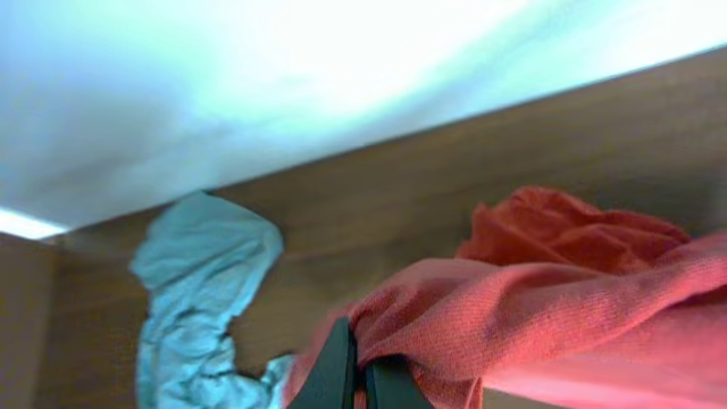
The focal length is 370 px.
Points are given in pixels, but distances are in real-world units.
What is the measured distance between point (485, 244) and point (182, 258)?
1.422 feet

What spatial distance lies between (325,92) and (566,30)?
0.283m

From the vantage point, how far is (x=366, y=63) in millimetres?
409

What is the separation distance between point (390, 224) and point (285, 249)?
15.4cm

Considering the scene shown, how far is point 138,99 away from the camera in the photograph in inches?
15.82

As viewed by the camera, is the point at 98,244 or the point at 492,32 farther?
the point at 98,244

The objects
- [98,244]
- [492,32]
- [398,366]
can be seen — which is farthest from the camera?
[98,244]

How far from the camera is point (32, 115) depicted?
1.305 ft

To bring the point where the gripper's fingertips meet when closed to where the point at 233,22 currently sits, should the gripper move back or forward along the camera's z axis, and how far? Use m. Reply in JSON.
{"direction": "forward", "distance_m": 0.241}

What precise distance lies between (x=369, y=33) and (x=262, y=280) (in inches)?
13.72

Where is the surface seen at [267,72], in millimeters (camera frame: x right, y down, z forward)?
(-105, -144, 398)

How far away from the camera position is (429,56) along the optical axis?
0.415 meters

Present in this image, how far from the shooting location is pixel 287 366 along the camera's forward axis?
46.1 centimetres

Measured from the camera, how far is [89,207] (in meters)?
0.593

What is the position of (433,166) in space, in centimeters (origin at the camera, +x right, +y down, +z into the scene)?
(9.6, -5.5, 52.1)

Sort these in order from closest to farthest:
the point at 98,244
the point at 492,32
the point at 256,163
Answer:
the point at 492,32 < the point at 256,163 < the point at 98,244

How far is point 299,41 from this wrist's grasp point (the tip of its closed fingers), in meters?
0.344

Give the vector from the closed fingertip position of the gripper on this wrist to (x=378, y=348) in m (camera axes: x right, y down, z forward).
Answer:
(0.004, -0.005, -0.021)

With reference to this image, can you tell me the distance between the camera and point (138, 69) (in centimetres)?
36.7

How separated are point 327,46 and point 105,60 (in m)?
0.215

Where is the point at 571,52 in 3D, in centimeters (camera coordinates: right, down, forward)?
(25.4, -18.7, 44.8)

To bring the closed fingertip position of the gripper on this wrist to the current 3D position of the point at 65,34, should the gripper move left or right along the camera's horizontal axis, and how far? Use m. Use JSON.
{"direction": "left", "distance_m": 0.262}

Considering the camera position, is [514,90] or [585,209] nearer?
[585,209]

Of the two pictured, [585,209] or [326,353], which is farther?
[585,209]

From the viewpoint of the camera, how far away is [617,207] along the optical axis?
444mm

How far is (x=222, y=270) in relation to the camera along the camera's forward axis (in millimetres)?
523

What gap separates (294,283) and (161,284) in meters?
0.205
